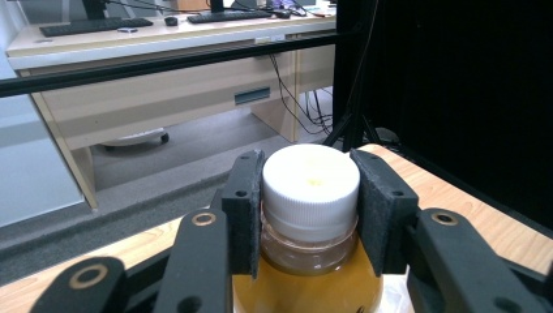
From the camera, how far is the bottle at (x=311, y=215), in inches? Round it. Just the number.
3
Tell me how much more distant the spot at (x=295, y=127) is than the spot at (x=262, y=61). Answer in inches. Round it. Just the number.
12
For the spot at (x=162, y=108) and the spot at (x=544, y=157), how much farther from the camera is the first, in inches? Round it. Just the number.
12
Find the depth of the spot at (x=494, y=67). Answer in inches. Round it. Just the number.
43
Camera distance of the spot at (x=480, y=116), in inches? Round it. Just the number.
46
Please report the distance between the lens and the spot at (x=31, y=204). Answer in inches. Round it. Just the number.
48
